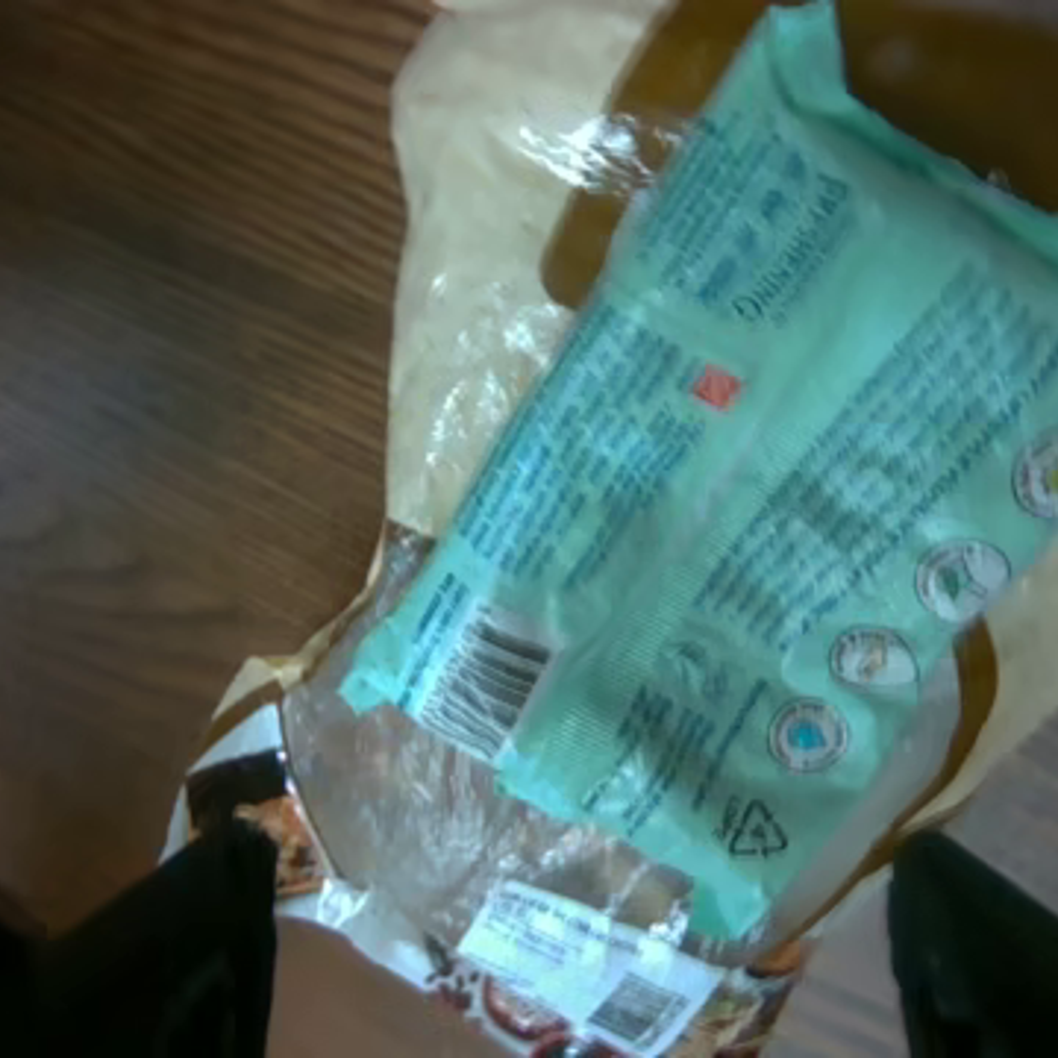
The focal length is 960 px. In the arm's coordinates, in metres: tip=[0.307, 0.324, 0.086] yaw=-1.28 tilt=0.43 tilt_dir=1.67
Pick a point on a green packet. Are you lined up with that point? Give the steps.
Green packet: pixel (803, 483)
Where the gripper would land: (758, 643)
Offset right in the picture ≈ 0.006 m
Offset up in the picture ≈ 0.025 m
Picture right, in the arm's axes = (cos(yaw), sin(yaw)) = (cos(-1.28), sin(-1.28)) = (0.287, -0.958)
Picture up, in the arm's axes = (-sin(yaw), cos(yaw)) = (0.958, 0.287)
Move = offset right × picture right + offset up × picture up = 0.006 × (0.287, -0.958) + 0.025 × (0.958, 0.287) = (0.026, 0.001) m
Target = tip + move = (0.307, 0.324) + (0.026, 0.001) = (0.333, 0.325) m
Length of the move = √(0.026² + 0.001²) = 0.026 m
Lined up (within 0.02 m)? 0.026 ≥ 0.02, so no
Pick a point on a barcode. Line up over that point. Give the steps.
Barcode: pixel (465, 674)
Where the gripper would land: (758, 643)
Offset right in the picture ≈ -0.039 m
Offset up in the picture ≈ -0.006 m
Picture right, in the arm's axes = (cos(yaw), sin(yaw)) = (cos(-1.28), sin(-1.28)) = (0.287, -0.958)
Picture up, in the arm's axes = (-sin(yaw), cos(yaw)) = (0.958, 0.287)
Move = offset right × picture right + offset up × picture up = -0.039 × (0.287, -0.958) + (-0.006) × (0.958, 0.287) = (-0.017, 0.036) m
Target = tip + move = (0.307, 0.324) + (-0.017, 0.036) = (0.290, 0.360) m
Length of the move = √((-0.017)² + 0.036²) = 0.040 m
Lined up before moving (within 0.02 m)? 0.040 ≥ 0.02, so no
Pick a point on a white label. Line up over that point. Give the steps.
White label: pixel (612, 985)
Where the gripper would land: (758, 643)
Offset right in the picture ≈ -0.028 m
Offset up in the picture ≈ -0.089 m
Picture right, in the arm's axes = (cos(yaw), sin(yaw)) = (cos(-1.28), sin(-1.28)) = (0.287, -0.958)
Picture up, in the arm's axes = (-sin(yaw), cos(yaw)) = (0.958, 0.287)
Move = offset right × picture right + offset up × picture up = -0.028 × (0.287, -0.958) + (-0.089) × (0.958, 0.287) = (-0.093, 0.001) m
Target = tip + move = (0.307, 0.324) + (-0.093, 0.001) = (0.214, 0.325) m
Length of the move = √((-0.093)² + 0.001²) = 0.093 m
Lined up before moving (within 0.02 m)? 0.093 ≥ 0.02, so no
